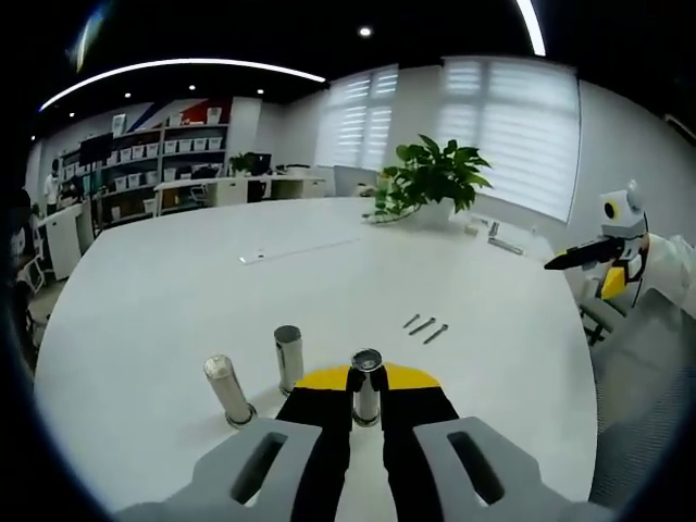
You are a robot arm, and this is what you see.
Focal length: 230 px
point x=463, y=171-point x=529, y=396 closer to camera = Point x=529, y=396
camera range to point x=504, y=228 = 1.23 m
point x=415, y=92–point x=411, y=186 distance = 2.53 m
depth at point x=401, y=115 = 2.54 m
